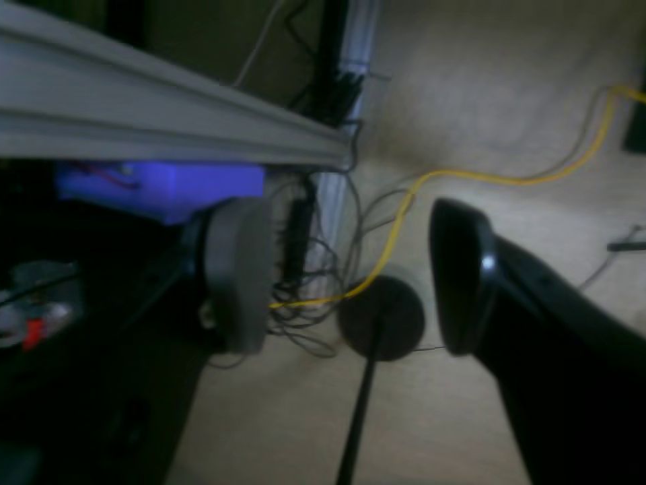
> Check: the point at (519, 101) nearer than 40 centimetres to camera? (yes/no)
No.
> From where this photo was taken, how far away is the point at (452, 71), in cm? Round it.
77 centimetres.
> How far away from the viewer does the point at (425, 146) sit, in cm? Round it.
81 centimetres.
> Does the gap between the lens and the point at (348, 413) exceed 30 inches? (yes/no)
Yes.
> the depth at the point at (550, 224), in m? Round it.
0.78 metres.
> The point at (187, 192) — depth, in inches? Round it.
11 inches.
